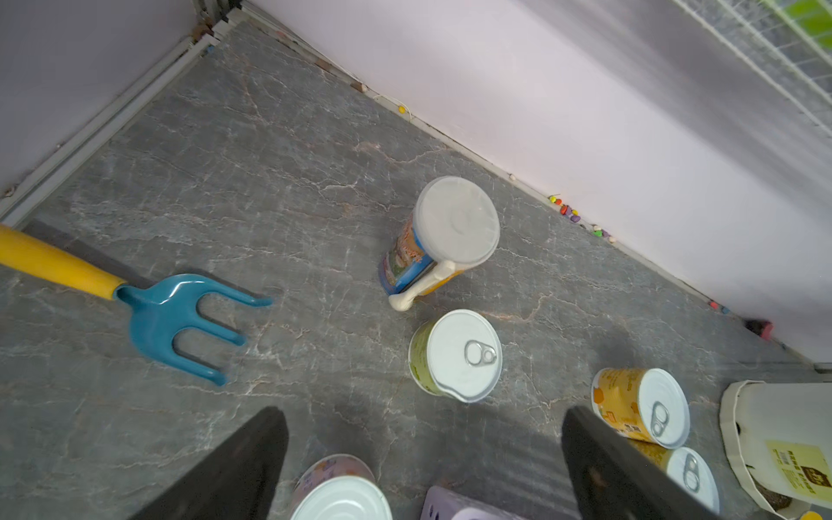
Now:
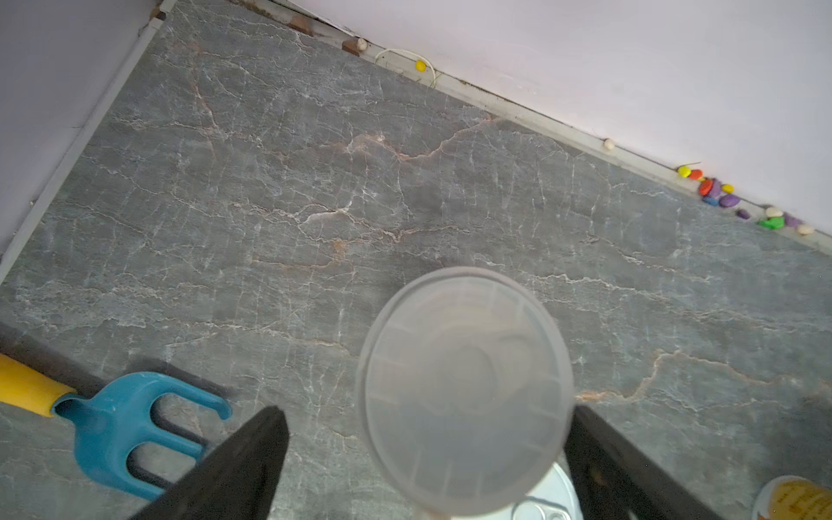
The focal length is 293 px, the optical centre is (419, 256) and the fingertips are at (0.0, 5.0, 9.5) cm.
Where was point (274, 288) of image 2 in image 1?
[299, 229]
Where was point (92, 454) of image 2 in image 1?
[144, 333]
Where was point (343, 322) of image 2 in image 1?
[349, 257]
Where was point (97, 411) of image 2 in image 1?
[148, 302]
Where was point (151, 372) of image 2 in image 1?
[198, 275]
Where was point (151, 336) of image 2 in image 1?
[197, 252]
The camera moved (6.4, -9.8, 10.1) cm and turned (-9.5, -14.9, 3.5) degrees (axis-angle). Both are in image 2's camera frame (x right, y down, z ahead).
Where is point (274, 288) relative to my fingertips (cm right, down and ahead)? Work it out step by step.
In image 1: (299, 229)
Lens distortion: small
Without the rotation = (299, 229) rotated by (9.5, 14.9, -3.5) degrees = (376, 187)
Shift in x = 376 - 274 = 102 px
Pixels from centre = 376 - 419 = -43 px
Depth = (focal length * move right - pixels from centre * move ahead) / shift = (293 * 6.4 - (-43) * 10.1) / 102 = (1875.2 - (-434.3)) / 102 = 2309.5 / 102 = 22.6 cm
Right of the camera = (x - centre x) * depth / focal length = (274 - 419) * 22.6 / 293 = -11.2 cm
Down from the camera = (y - centre y) * depth / focal length = (288 - 256) * 22.6 / 293 = 2.5 cm
Offset = (right, down, depth) - fingertips = (-11.2, 2.5, 22.6) - (0.0, 5.0, 9.5) = (-11.2, -2.5, 13.1) cm
Would the fingertips close on that exact spot? no
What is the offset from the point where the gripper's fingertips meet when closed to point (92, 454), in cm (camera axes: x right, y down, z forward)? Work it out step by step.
In image 1: (144, 333)
Lens distortion: small
Without the rotation = (144, 333) rotated by (9.5, 14.9, -3.5) degrees = (269, 285)
Shift in x = 269 - 92 = 177 px
Pixels from centre = 269 - 419 = -150 px
Depth = (focal length * move right - pixels from centre * move ahead) / shift = (293 * 6.4 - (-150) * 10.1) / 177 = (1875.2 - (-1515)) / 177 = 3390.2 / 177 = 19.2 cm
Right of the camera: about -21.6 cm
Down from the camera: about 12.2 cm
Offset = (right, down, depth) - fingertips = (-21.6, 12.2, 19.2) - (0.0, 5.0, 9.5) = (-21.6, 7.2, 9.7) cm
Would the fingertips close on that exact spot? no
